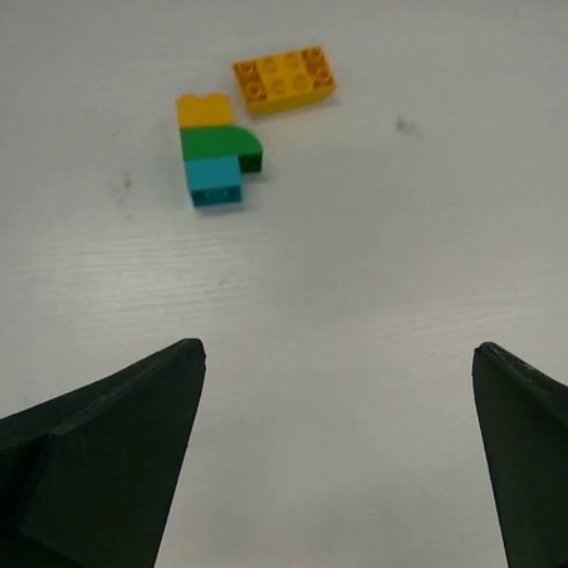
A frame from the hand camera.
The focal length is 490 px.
Operator: After mirroring the image top-to-bottom, on which side of the gripper, left or right, would the angled orange brick at (211, 111) sit?
Robot: Left.
Operator: On a round trip from its current spot to the angled orange brick at (211, 111) and back, does the gripper's outbound leg head left in the camera view?
Robot: Yes.
